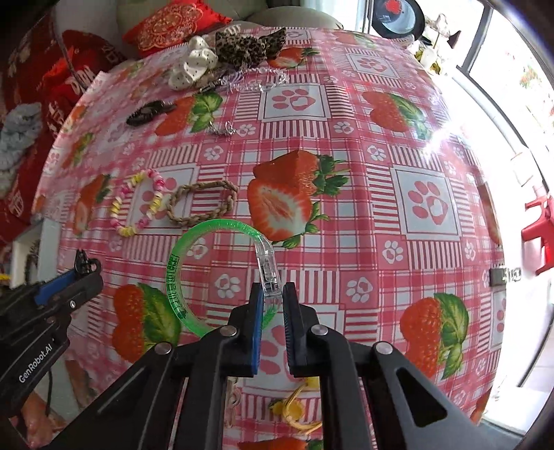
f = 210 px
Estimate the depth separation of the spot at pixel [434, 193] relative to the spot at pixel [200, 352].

Roughly 10 cm farther from the camera.

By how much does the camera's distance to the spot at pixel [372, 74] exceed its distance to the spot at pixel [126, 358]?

My estimate is 7 cm.

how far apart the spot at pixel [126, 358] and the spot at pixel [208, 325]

I'd say 10 cm.

